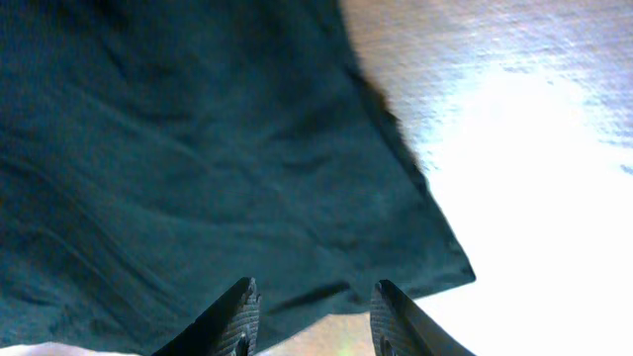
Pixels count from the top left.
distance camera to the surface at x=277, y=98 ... 0.139 meters
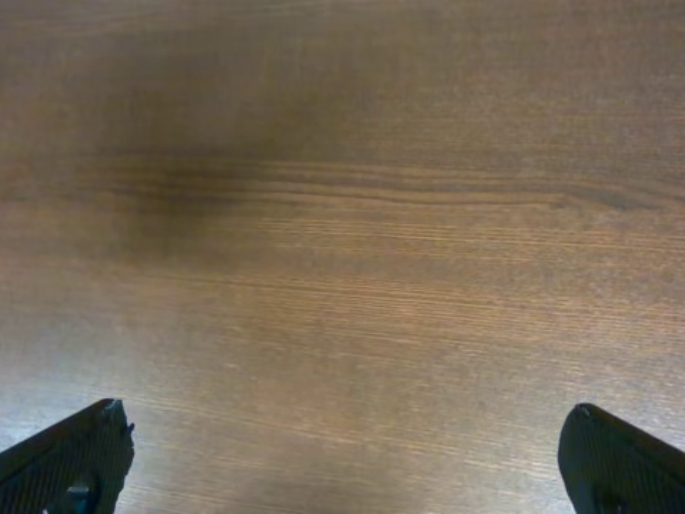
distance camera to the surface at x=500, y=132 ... 0.354 meters
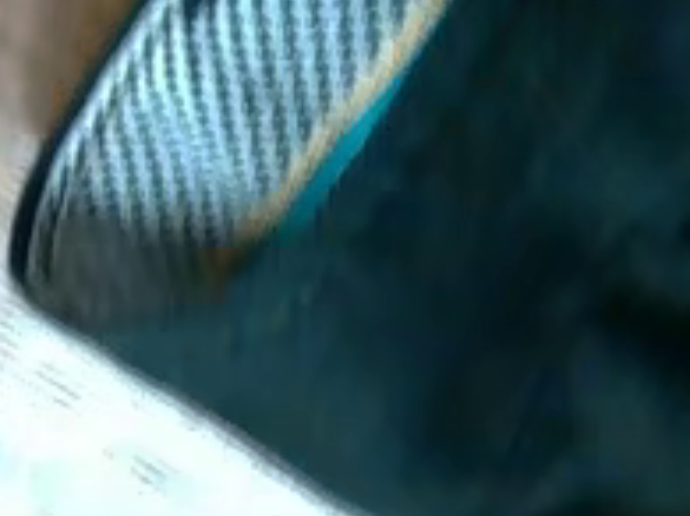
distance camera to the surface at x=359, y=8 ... 0.099 meters
